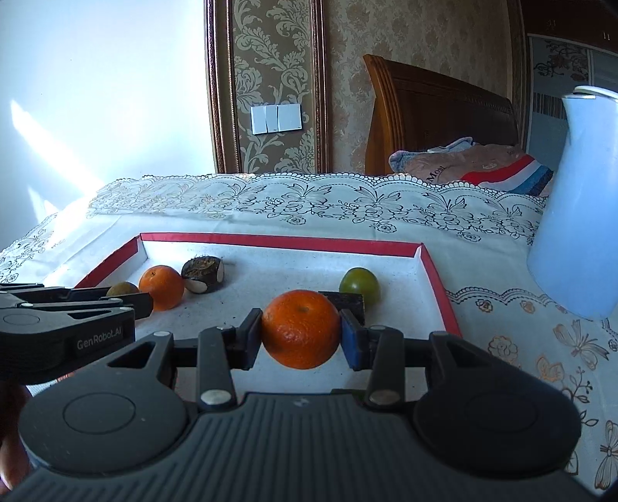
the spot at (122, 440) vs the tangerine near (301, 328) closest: the spot at (122, 440)
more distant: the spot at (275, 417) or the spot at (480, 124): the spot at (480, 124)
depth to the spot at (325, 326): 12.2 centimeters
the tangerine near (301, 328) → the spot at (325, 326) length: 1.1 centimeters
